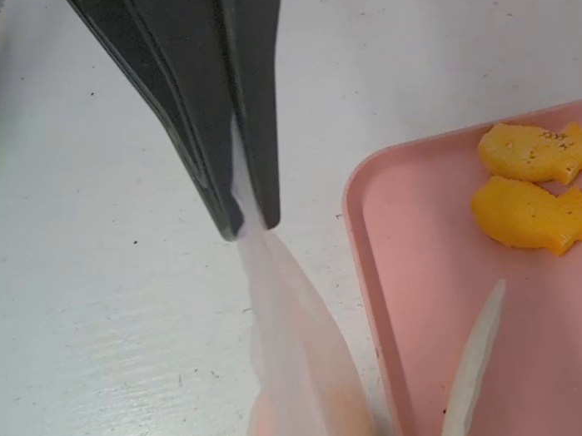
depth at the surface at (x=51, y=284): 0.30 metres
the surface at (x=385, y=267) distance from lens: 0.27 metres
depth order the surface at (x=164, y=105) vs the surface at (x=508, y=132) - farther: the surface at (x=508, y=132)
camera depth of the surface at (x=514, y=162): 0.28 metres
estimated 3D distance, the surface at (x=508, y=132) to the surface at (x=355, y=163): 0.08 metres
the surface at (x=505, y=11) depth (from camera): 0.39 metres
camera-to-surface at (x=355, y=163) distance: 0.32 metres
